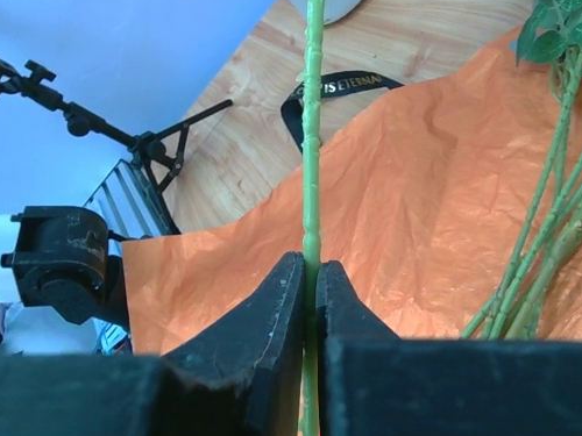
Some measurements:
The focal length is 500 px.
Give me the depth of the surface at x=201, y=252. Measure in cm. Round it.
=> 50cm
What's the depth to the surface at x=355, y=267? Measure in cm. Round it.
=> 38cm
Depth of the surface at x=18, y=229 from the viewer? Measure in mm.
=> 438mm
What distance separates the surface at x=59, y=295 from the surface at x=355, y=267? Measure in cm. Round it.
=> 25cm
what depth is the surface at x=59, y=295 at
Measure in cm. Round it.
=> 44cm
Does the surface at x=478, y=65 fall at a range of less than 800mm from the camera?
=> yes
